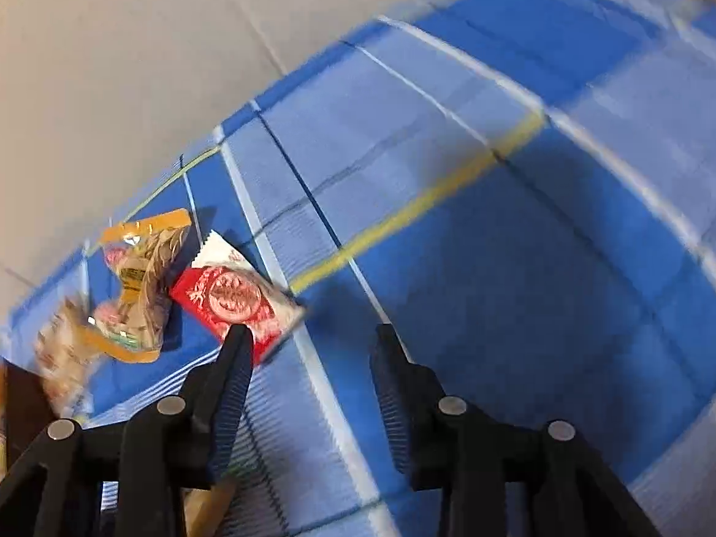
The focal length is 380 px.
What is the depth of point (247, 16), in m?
0.289
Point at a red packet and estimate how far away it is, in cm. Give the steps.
Position in the image: (221, 290)
Edge pixels: (210, 328), (258, 273)
Apparent size = √((258 − 210)² + (328 − 273)²) = 73 px
Physical size ≈ 3.6 cm
Depth = focal length × physical size ÷ apparent size = 380 × 3.6 ÷ 73 = 18.7 cm
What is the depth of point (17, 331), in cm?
30.5
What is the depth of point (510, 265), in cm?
13.9
